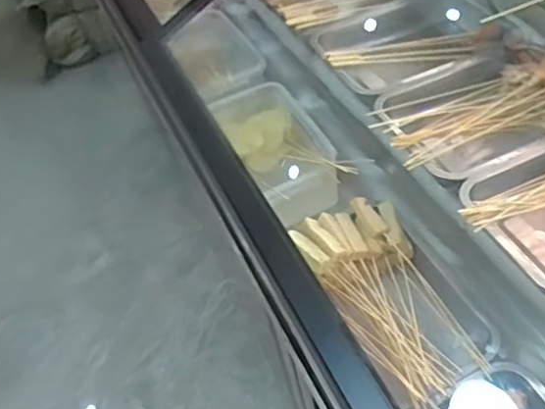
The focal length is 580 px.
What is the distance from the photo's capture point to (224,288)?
1.75 metres

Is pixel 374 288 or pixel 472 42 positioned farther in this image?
pixel 472 42

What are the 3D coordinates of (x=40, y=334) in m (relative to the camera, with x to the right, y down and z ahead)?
(-0.634, 0.371, 1.714)

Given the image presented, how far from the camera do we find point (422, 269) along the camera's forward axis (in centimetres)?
76.1

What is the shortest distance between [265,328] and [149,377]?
33.3 centimetres

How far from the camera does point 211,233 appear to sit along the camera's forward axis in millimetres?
1862

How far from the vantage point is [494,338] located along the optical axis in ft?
2.21

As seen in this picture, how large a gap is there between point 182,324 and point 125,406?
27.1 centimetres

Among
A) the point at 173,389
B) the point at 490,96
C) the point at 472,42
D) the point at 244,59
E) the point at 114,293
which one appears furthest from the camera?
the point at 114,293

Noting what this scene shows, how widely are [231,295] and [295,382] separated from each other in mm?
357

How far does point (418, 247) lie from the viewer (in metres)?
0.77

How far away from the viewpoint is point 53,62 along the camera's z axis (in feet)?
8.89

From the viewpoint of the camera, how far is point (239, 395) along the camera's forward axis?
151.9 centimetres

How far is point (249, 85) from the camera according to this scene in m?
1.02

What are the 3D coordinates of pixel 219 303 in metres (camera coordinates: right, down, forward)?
(-0.150, 0.294, 1.730)

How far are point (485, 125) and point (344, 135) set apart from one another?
34.9 centimetres

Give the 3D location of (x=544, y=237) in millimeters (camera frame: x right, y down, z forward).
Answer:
(358, 43, 724)

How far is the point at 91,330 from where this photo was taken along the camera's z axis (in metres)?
1.72

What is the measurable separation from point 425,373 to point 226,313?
1.11 m

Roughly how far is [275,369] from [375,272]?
0.86 meters

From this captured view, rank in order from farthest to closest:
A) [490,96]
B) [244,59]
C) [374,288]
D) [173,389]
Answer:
1. [173,389]
2. [244,59]
3. [490,96]
4. [374,288]

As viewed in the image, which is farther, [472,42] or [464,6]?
[464,6]

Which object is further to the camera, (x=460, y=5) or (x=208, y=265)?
(x=208, y=265)
